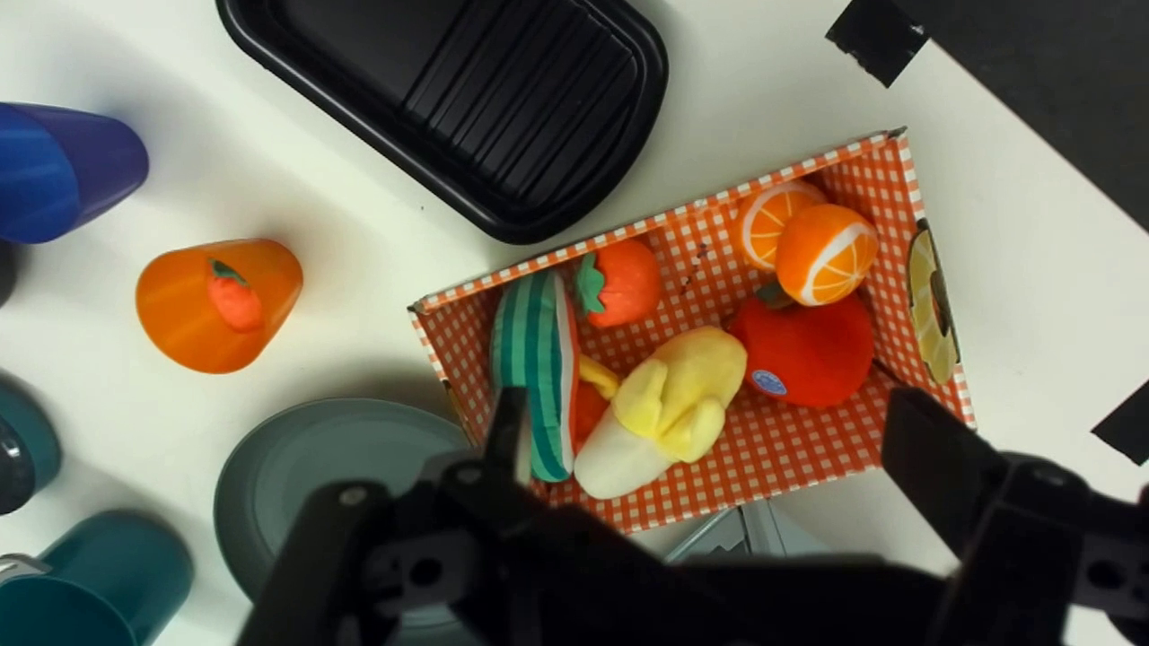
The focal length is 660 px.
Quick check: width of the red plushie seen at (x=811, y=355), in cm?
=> Close to 7.0cm.
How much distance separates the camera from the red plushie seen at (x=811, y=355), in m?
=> The red plushie seen at (x=811, y=355) sits about 0.367m away.
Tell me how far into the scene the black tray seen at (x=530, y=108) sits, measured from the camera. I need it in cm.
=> Somewhere near 40.6cm.
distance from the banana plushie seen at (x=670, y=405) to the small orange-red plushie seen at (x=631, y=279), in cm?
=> approx 7.7cm
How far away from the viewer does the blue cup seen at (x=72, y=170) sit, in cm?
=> Roughly 36.4cm from the viewpoint.
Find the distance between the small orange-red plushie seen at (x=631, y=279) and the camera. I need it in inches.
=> It's roughly 15.4in from the lens.
